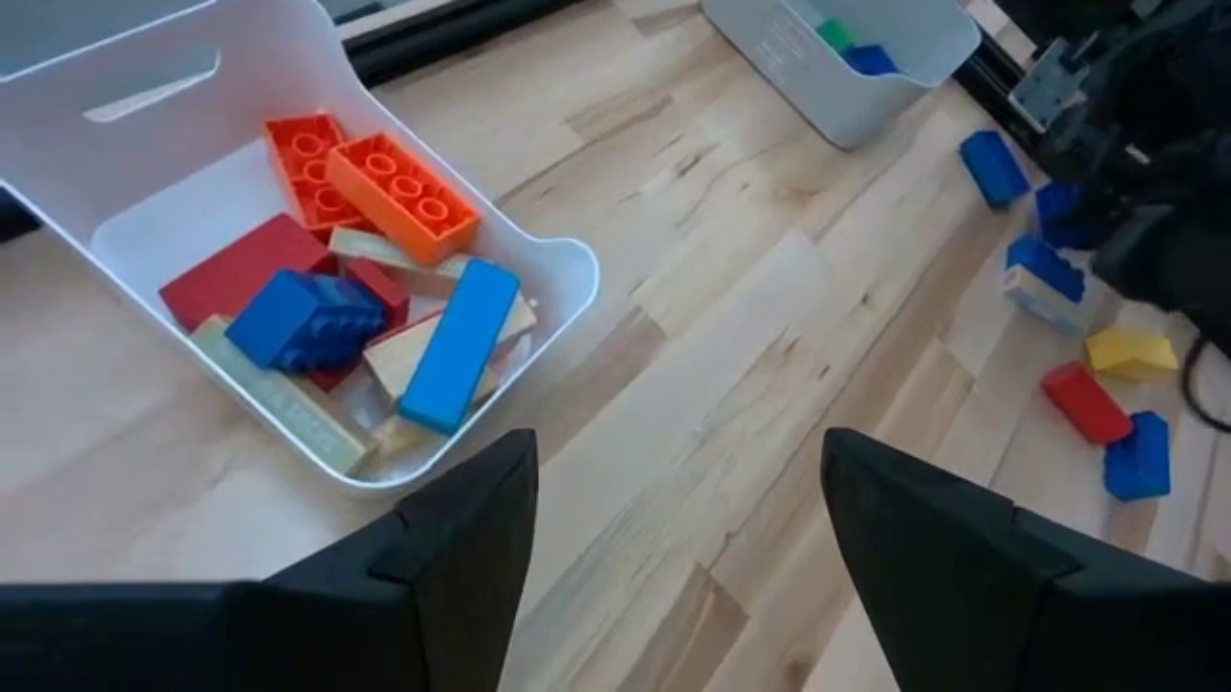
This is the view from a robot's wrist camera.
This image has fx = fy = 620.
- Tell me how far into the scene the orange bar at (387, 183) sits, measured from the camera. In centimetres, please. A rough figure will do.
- ~29 cm
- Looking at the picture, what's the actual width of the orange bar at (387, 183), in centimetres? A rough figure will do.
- ~4 cm
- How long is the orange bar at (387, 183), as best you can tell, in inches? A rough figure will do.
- ~3 in
